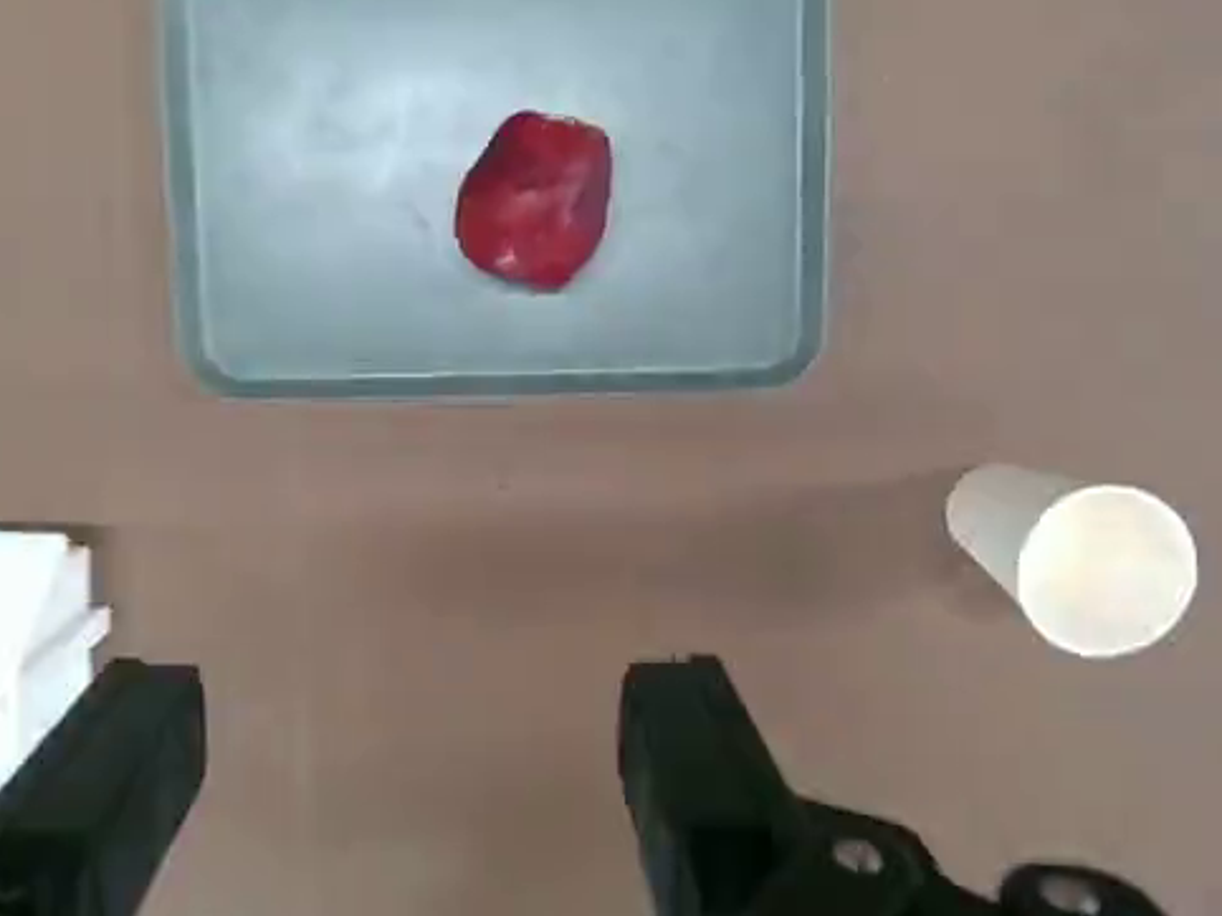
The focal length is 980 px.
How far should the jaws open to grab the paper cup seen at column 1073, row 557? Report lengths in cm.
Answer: 7.3 centimeters
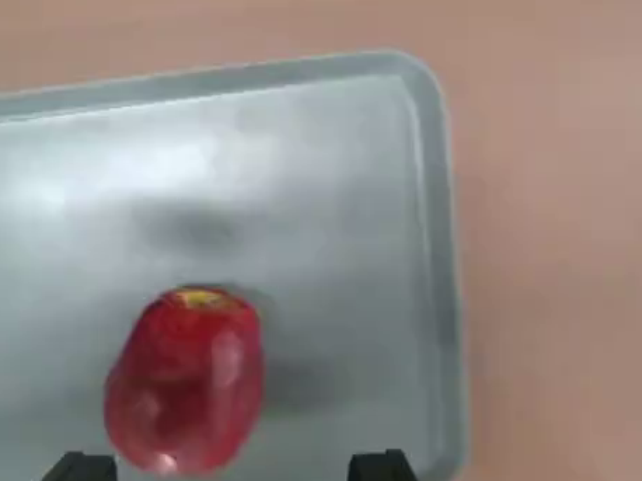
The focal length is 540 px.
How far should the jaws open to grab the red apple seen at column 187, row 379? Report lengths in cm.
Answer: 7.1 centimeters
